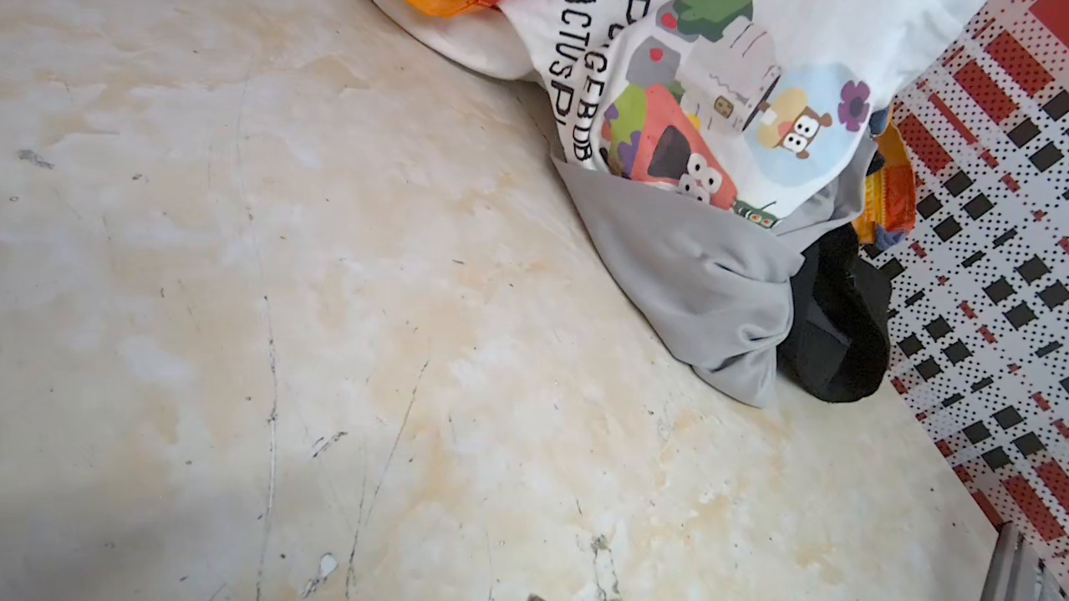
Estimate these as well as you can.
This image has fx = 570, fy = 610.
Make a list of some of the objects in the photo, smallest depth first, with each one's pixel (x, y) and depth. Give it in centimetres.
- gray cloth: [713, 284], 38.0 cm
- black cloth: [836, 347], 48.0 cm

